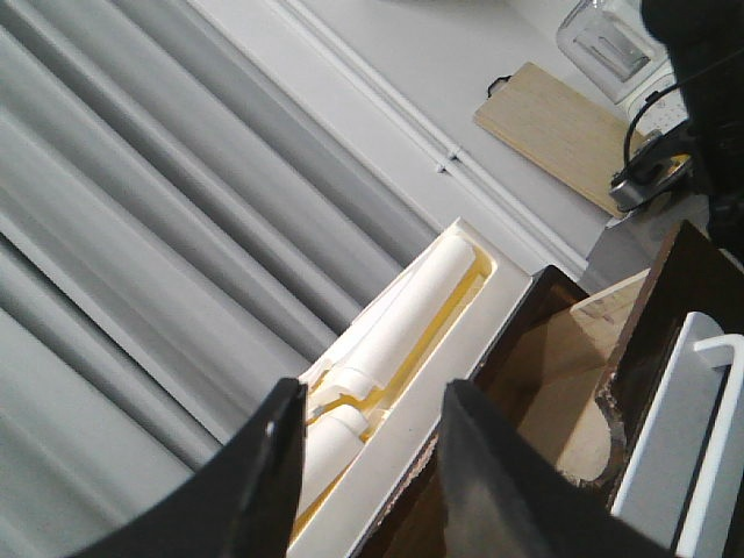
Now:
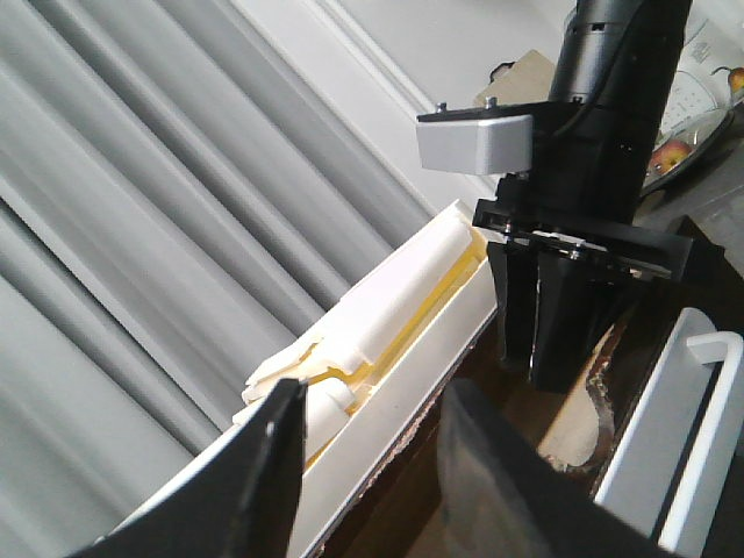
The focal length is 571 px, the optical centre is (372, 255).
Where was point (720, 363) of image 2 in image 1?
[729, 366]
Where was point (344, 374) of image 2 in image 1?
[356, 401]
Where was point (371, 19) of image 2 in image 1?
[365, 44]
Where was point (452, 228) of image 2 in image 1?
[455, 246]
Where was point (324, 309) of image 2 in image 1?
[338, 333]
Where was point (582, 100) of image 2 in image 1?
moved
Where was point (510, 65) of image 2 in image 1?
[507, 79]
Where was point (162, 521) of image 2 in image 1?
on the gripper
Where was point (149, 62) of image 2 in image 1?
[151, 102]
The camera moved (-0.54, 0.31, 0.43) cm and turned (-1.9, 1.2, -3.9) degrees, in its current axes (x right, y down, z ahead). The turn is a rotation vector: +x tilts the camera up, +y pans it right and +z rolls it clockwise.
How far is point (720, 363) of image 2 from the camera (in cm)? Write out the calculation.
Same point in image 1: (729, 366)
Lens distortion: small
With the camera's turn undone = (729, 366) rotated by (1.9, -1.2, 3.9) degrees = (703, 368)
Disparity in x = 703 − 720 = -17 px
Pixels from centre = 703 − 372 = 331 px
Depth = (focal length × move right − pixels from centre × move ahead) / disparity = (571 × (-0.54) − 331 × 0.43) / (-17) = (-308.34 − 142.33) / (-17) = -450.67 / (-17) = 26.5 cm
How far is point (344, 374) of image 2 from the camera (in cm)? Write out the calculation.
Same point in image 1: (356, 401)
Lens distortion: small
With the camera's turn undone = (356, 401) rotated by (1.9, -1.2, 3.9) degrees = (335, 379)
Disparity in x = 335 − 344 = -9 px, too small to triangulate
Estimated depth ≈ 34.5 cm
